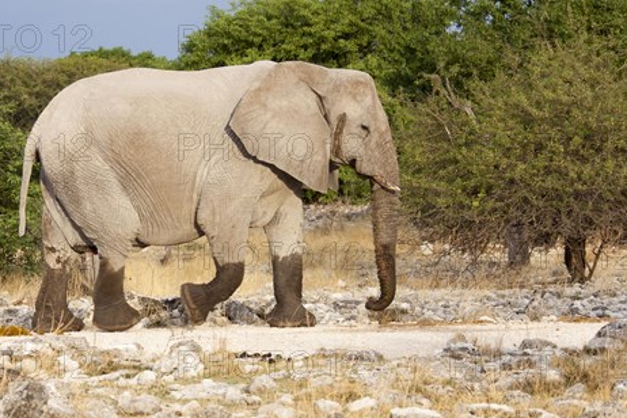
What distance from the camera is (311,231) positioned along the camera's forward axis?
66.5 meters

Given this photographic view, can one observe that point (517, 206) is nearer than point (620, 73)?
Yes

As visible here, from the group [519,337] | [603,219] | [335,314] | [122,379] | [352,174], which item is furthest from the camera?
[352,174]

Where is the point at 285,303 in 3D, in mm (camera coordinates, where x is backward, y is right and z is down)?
(-27542, -294, 998)

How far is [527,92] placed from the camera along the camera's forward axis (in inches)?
1673

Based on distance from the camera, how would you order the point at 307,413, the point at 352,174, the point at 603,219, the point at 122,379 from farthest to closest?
the point at 352,174 → the point at 603,219 → the point at 122,379 → the point at 307,413

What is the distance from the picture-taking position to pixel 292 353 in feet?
73.7

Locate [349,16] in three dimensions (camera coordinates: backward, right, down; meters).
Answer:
(-77.83, 1.08, -5.75)

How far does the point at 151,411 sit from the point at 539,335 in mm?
8850

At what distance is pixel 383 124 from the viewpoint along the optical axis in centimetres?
2782

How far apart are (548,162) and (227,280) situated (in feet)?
47.3

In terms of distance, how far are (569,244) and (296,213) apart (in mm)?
15588

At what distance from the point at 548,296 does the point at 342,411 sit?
20480 mm

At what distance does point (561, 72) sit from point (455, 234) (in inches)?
133

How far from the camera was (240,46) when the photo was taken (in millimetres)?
78955

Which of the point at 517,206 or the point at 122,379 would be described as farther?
the point at 517,206

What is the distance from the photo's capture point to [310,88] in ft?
91.8

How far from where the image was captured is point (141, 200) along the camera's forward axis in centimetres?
2701

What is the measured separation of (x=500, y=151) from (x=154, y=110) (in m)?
14.9

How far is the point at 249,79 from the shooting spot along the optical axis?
27753 mm

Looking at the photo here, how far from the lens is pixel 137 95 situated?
26.9 metres

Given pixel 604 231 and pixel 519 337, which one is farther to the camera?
pixel 604 231

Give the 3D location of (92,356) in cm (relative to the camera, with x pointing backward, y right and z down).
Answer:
(-2131, -180, 120)
